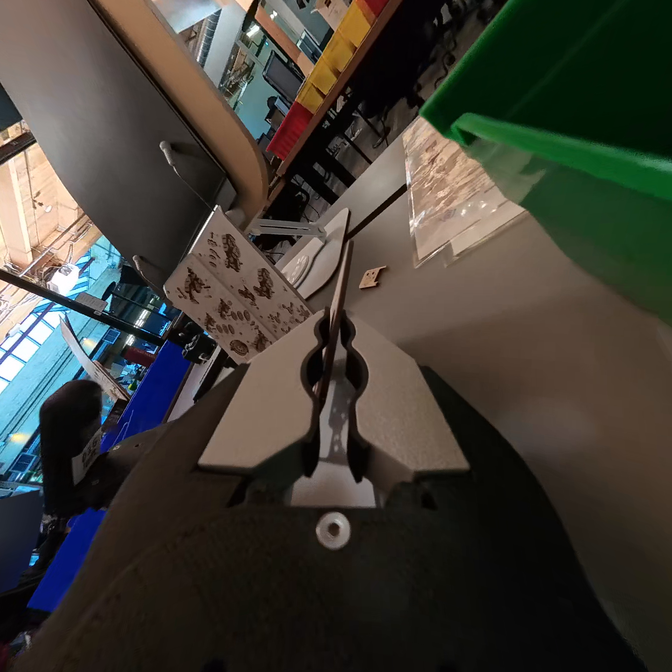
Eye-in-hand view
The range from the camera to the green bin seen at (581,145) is 4.5 cm.
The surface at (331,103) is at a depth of 127.7 cm.
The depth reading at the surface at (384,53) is 125.5 cm.
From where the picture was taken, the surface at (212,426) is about 7.3 cm away.
